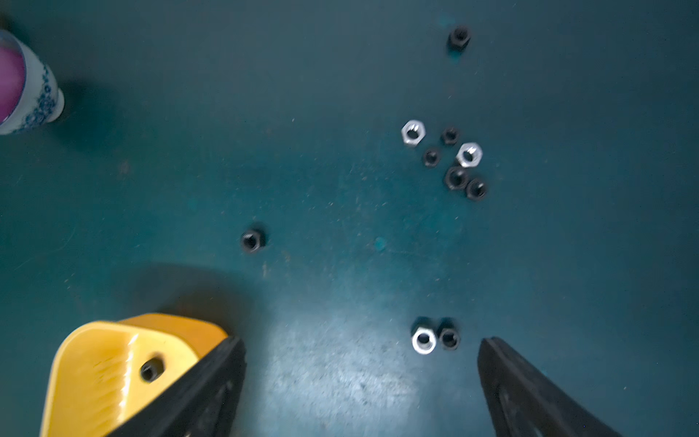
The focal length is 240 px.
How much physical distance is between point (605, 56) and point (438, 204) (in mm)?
240

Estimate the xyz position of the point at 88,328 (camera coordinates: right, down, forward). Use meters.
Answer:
(-0.272, 0.109, 0.252)

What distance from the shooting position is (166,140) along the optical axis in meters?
0.323

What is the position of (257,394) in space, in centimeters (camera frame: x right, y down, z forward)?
(-11.1, 19.5, 28.6)

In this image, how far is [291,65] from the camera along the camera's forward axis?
312 mm

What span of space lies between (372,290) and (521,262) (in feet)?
0.538

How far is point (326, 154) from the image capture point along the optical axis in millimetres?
298

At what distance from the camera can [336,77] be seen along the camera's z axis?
0.305 metres

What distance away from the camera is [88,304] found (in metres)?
0.318

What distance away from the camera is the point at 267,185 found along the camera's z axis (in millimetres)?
304

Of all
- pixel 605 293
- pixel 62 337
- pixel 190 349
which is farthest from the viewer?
pixel 62 337

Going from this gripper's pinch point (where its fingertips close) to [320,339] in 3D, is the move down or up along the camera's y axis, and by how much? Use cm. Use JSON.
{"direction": "down", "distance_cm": 8.4}

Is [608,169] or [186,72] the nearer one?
[608,169]

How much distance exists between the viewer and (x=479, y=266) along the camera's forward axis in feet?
0.888

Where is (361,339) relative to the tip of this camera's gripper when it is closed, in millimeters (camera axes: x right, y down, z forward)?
(10, 81, 183)

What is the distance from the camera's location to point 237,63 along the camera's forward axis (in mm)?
321

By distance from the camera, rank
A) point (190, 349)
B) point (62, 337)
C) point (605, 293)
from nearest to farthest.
point (190, 349)
point (605, 293)
point (62, 337)

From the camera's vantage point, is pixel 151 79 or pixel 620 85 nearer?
pixel 620 85

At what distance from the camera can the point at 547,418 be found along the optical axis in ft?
0.205

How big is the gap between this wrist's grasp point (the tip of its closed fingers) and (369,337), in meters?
0.199

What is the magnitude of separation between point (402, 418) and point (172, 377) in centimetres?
27.6

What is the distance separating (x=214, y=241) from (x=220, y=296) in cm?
6.4

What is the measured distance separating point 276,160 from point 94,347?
28.2cm

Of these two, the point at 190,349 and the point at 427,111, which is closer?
the point at 190,349

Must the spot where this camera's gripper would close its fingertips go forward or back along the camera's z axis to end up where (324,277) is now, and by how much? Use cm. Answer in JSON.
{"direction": "forward", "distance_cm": 19.3}

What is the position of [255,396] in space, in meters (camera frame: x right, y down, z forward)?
(-0.114, 0.197, 0.286)

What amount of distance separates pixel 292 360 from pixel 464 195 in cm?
26.6
